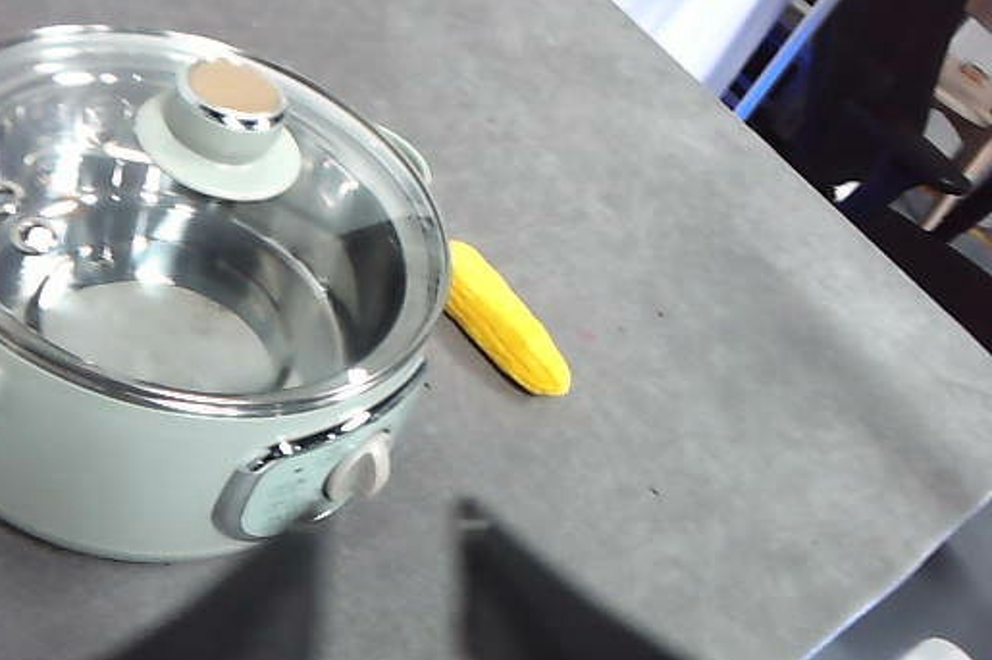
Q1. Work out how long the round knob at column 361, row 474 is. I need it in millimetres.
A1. About 35 mm, I think.

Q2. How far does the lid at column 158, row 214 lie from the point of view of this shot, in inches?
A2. That's 18.5 in.

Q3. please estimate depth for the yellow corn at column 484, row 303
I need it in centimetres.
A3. Close to 58.0 cm.

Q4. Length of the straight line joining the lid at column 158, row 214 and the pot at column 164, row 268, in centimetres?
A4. Close to 3.3 cm.

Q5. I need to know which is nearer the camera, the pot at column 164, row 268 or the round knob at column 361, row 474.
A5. Pretty sure it's the round knob.

